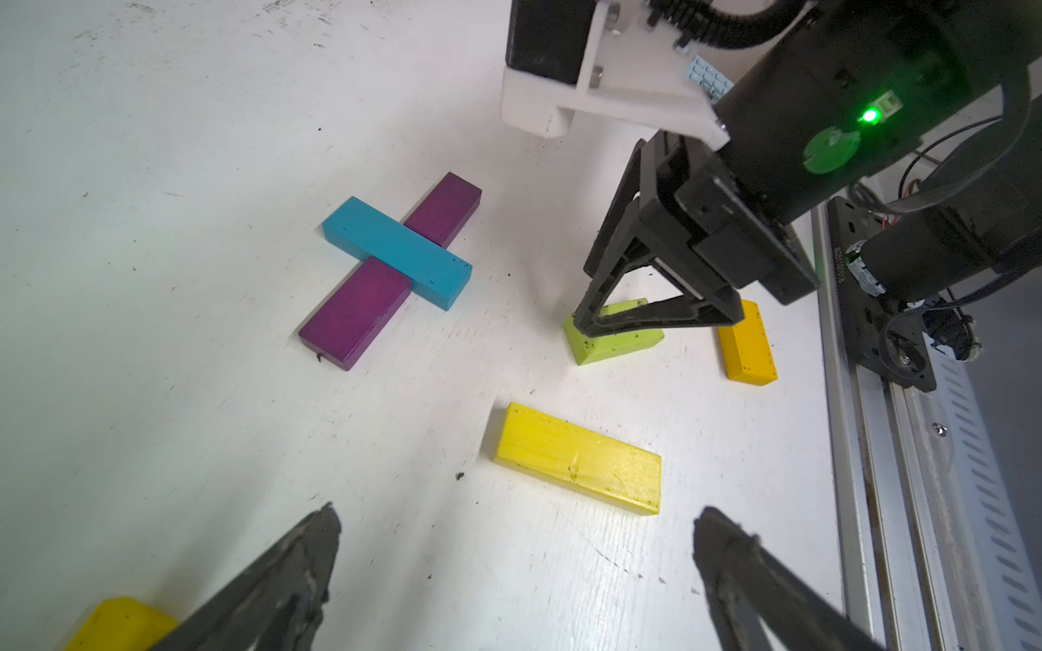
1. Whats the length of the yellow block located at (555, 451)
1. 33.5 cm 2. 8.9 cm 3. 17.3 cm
2
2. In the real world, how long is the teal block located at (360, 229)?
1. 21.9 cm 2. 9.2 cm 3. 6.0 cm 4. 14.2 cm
2
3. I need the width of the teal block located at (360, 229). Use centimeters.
2.7 cm
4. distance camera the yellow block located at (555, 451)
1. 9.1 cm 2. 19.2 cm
2
